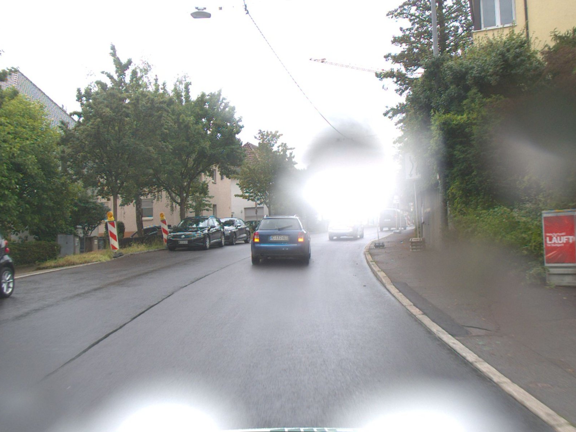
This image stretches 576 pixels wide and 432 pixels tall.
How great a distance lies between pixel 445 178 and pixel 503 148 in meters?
2.15

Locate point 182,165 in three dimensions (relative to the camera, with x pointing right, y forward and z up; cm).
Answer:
(-544, 2991, 249)

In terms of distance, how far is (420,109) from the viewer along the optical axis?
59.1 ft

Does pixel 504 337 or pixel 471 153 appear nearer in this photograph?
pixel 504 337

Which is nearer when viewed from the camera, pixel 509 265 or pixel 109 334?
pixel 109 334

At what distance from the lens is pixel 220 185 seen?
2014 inches

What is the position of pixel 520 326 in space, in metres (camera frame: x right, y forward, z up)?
(2.99, 7.49, -1.36)

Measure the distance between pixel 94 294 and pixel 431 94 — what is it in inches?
425

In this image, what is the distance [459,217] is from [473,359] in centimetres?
890

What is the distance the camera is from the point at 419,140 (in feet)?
61.8

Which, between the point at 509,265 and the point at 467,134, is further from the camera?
the point at 467,134

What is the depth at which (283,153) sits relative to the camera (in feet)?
162

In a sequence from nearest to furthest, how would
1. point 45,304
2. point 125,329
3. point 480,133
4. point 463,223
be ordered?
point 125,329
point 45,304
point 480,133
point 463,223

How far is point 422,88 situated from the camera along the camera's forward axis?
17339mm

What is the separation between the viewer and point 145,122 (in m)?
24.1

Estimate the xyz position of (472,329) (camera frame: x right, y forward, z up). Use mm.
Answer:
(2358, 7467, -1389)

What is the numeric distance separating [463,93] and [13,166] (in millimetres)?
16081

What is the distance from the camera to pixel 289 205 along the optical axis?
5738cm

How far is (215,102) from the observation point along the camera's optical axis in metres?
33.8

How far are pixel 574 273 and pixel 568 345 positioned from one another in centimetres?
455

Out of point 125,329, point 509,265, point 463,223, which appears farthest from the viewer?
point 463,223

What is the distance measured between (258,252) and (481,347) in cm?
1033

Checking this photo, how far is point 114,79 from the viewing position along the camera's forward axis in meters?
25.0
